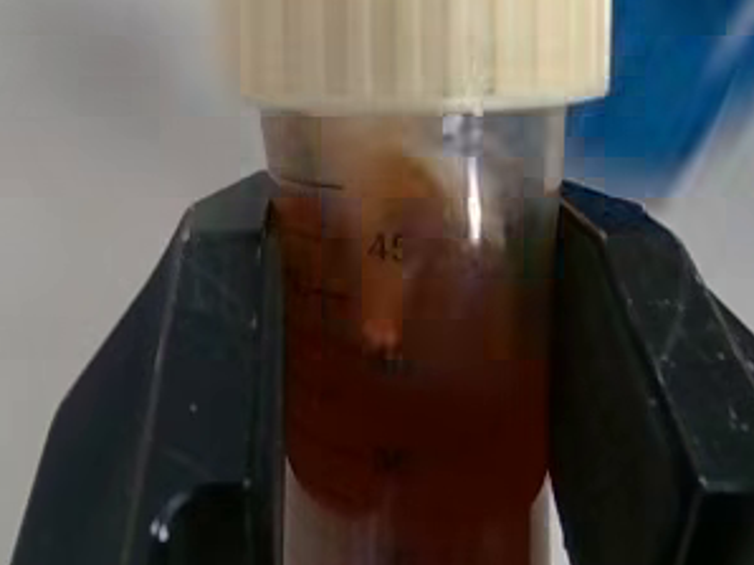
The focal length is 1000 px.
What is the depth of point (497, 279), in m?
0.081
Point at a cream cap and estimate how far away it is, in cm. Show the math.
Location: (398, 29)
Endpoints: (223, 30), (608, 30)
Apparent size = 608 - 223 = 385 px
Real size ≈ 3.1 cm
Distance = focal length * real size / apparent size = 1000 * 3.1 / 385 = 8.1 cm
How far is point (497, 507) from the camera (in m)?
0.085
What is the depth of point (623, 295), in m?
0.073
